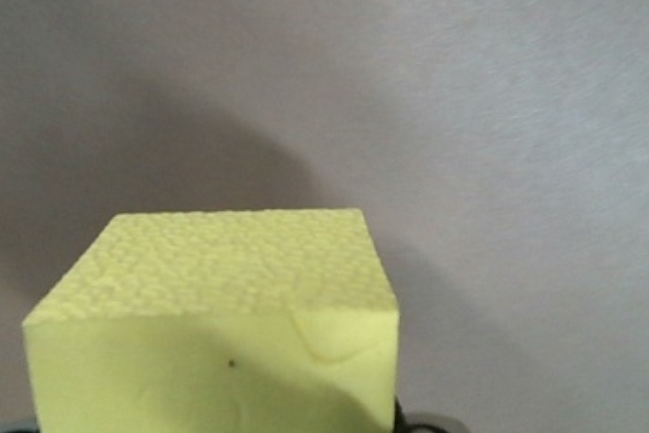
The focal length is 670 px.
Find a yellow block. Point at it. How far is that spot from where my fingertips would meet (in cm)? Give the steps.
Where the fingertips would meet: at (236, 373), depth ~ 16.4 cm
Yellow block: at (213, 350), depth ~ 10.6 cm
Forward = object depth - fingertip depth = 10.6 - 16.4 = -5.8 cm
Right of the fingertips ~ 0.0 cm
Down from the fingertips ~ -2.5 cm
Straight-line distance = sqrt(forward**2 + right**2 + down**2) = sqrt((-5.8)**2 + 0.0**2 + (-2.5)**2) = 6.3 cm
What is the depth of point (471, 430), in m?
0.212
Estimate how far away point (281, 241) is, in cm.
13.9
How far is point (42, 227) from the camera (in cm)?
21.2
